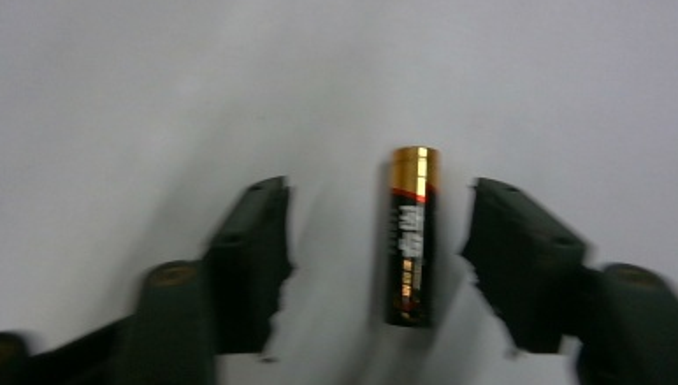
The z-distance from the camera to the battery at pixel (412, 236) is 10.2 centimetres.
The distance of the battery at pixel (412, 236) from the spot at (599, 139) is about 7.2 centimetres.
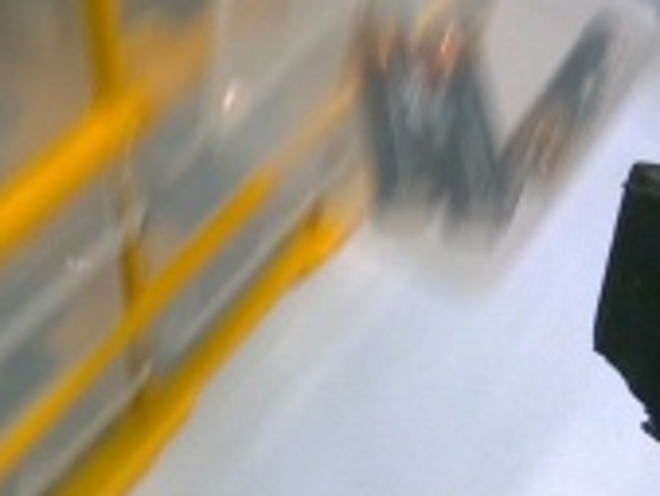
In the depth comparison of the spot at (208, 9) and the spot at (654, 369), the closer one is the spot at (654, 369).
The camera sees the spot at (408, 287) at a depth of 43.1 centimetres.
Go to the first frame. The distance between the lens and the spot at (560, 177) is 11.8 centimetres.
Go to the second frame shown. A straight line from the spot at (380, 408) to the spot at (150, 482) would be 10.7 centimetres long.
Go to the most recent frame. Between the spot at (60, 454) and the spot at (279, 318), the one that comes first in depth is the spot at (60, 454).
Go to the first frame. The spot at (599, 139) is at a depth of 12.0 centimetres.
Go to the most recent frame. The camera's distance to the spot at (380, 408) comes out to 39.5 centimetres.
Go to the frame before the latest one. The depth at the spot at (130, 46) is 13.0 centimetres.
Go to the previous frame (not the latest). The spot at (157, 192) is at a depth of 11.9 centimetres.
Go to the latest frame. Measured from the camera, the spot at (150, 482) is 36.0 centimetres away.
